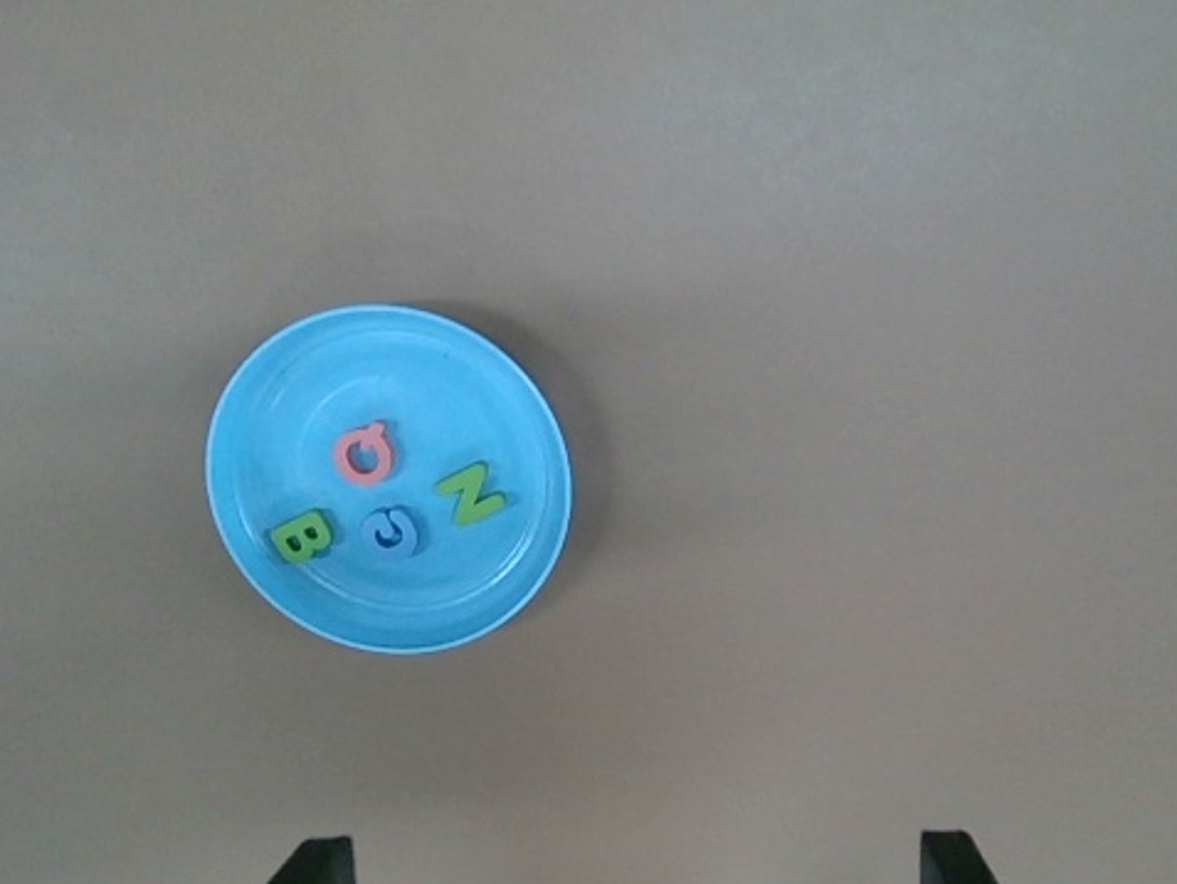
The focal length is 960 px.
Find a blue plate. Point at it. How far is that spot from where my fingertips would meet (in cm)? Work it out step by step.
Where the fingertips would meet: pixel (638, 850), depth: about 16.4 cm
Blue plate: pixel (386, 455), depth: about 53.3 cm
Forward = object depth - fingertip depth = 53.3 - 16.4 = 36.9 cm
Right of the fingertips: about -16.5 cm
Down from the fingertips: about -8.6 cm
Straight-line distance = sqrt(forward^2 + right^2 + down^2) = sqrt(36.9^2 + (-16.5)^2 + (-8.6)^2) = 41.3 cm
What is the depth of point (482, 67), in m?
0.488
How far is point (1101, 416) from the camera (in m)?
0.551
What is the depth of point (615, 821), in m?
0.617
